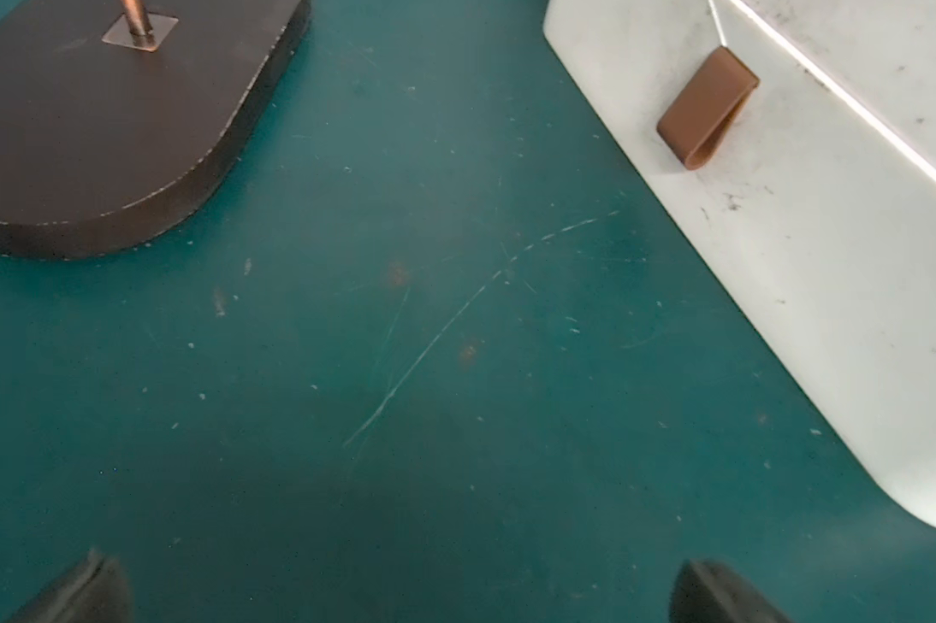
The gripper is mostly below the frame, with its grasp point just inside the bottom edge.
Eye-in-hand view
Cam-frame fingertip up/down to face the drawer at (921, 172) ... Up.
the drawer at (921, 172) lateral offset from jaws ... Right by 129 mm.
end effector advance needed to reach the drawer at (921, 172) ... 75 mm.
